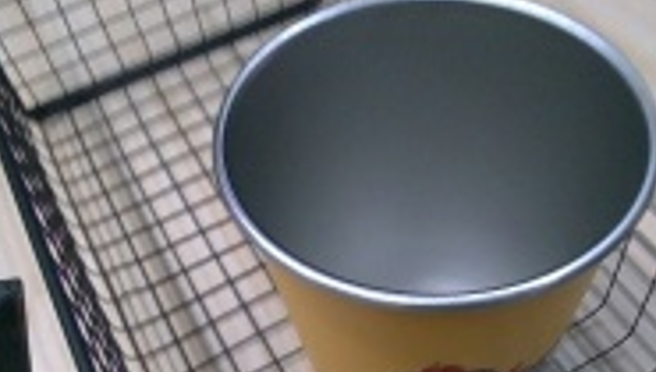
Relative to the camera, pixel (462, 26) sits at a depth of 18 centimeters.
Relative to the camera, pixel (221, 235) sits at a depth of 28 centimeters.
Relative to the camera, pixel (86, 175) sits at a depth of 31 centimeters.
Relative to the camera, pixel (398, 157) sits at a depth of 21 centimeters.
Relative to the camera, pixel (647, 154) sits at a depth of 14 centimeters.
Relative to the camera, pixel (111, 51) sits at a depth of 36 centimeters.
